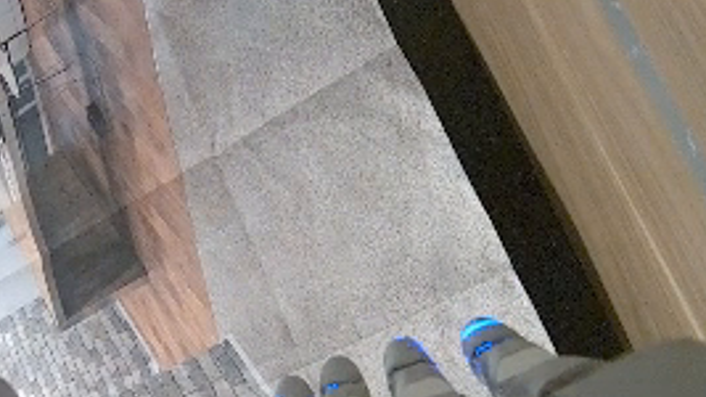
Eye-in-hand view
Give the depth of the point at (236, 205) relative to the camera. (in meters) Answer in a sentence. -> The z-distance from the camera to the point at (236, 205) is 0.586m.
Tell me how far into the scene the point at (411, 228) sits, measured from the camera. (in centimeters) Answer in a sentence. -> In this image, the depth of the point at (411, 228) is roughly 56.5cm.
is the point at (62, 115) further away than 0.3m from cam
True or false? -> true
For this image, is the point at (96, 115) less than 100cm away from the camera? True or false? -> true
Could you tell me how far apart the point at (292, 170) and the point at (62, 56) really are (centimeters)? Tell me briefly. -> Straight-line distance, the point at (292, 170) to the point at (62, 56): 30.3cm.
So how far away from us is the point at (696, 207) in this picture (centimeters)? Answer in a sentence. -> The distance from the camera to the point at (696, 207) is 36.1cm.
